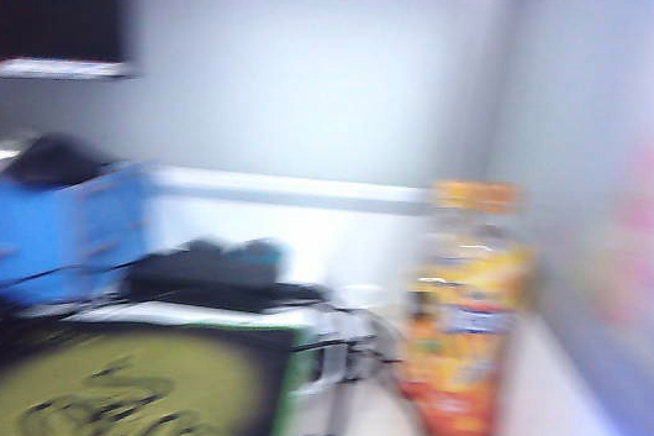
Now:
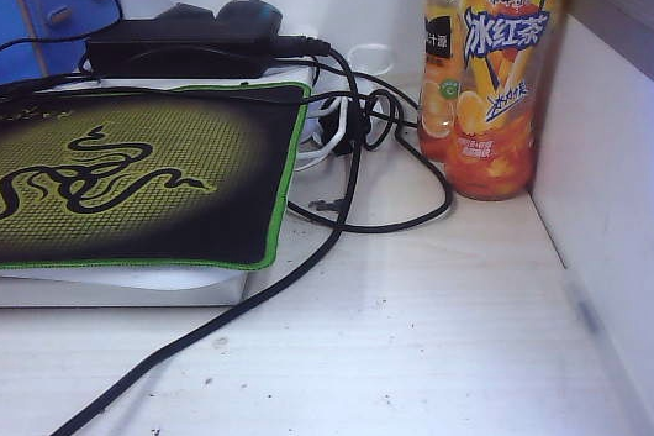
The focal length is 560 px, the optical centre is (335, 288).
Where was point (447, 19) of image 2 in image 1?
[426, 294]
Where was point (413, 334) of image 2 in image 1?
out of view
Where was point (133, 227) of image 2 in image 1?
out of view
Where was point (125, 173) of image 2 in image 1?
[139, 415]
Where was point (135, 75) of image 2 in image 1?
[156, 304]
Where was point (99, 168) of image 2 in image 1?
[116, 407]
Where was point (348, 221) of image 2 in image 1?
out of view
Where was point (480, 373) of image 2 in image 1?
out of view
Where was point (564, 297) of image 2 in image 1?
out of view
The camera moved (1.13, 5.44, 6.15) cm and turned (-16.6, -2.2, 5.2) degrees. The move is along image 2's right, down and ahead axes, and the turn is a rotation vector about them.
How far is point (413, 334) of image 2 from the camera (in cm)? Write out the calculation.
In image 1: out of view, so can't triangulate
Depth by eye ≈ 32.9 cm
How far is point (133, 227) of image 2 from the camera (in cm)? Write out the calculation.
In image 1: out of view, so can't triangulate
Depth by eye ≈ 30.1 cm
